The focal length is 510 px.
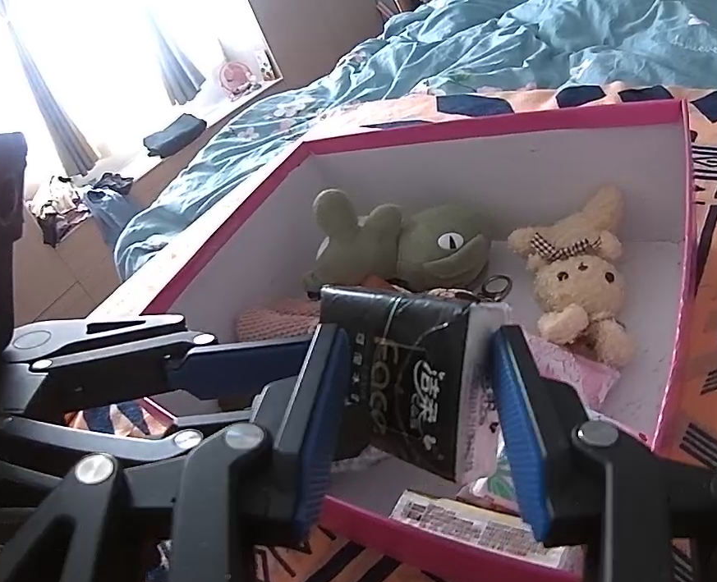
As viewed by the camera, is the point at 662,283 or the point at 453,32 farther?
the point at 453,32

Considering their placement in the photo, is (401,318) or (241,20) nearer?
(401,318)

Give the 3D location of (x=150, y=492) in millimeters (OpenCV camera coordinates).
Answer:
(-36, 35, 77)

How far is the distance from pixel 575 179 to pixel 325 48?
2642 millimetres

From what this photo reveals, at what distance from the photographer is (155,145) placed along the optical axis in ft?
7.340

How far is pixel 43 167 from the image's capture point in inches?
80.26

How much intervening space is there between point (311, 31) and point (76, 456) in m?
2.787

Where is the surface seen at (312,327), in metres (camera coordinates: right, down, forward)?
(-0.029, 0.024, 0.320)

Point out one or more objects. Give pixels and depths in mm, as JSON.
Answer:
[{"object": "black tissue pack", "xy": [411, 388], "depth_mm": 123}, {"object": "pink-rimmed box", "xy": [494, 126], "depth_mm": 289}]

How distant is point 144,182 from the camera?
214.8 cm

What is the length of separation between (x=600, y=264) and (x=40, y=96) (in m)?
2.474

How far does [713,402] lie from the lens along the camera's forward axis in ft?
0.667

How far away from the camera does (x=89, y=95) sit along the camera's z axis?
210.7cm

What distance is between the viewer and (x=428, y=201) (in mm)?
362

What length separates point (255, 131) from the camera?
123.0 centimetres

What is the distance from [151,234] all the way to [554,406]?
115.8cm

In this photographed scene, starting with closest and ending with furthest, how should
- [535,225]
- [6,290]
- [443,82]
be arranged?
[6,290] → [535,225] → [443,82]

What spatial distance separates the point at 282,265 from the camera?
389 mm
